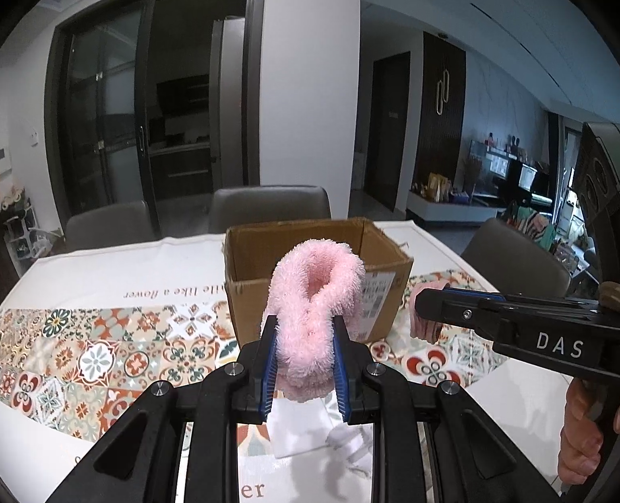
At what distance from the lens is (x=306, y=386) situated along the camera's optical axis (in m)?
0.11

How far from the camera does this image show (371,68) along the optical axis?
2844 millimetres

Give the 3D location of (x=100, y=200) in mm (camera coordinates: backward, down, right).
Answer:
(-1266, -383, -1485)

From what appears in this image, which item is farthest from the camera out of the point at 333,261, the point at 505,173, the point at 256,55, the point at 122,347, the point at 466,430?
the point at 505,173

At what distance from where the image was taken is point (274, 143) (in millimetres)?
1340

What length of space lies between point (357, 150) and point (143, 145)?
3.10 m

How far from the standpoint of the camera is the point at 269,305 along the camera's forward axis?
4.87 inches

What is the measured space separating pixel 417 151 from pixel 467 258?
7.092 feet

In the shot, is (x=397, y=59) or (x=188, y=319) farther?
(x=397, y=59)

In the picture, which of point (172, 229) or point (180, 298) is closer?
point (180, 298)

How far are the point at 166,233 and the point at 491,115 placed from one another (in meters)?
4.17

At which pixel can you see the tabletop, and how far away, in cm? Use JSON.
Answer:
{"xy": [106, 268], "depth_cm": 49.7}

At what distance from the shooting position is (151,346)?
0.33 meters

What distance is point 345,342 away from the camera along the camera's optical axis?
0.10 meters

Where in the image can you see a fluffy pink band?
(315, 308)

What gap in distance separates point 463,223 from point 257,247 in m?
2.82

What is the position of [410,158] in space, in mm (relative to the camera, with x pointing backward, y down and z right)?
(-2490, -1052, 1135)

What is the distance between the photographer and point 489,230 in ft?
1.95

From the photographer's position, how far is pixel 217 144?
1456mm
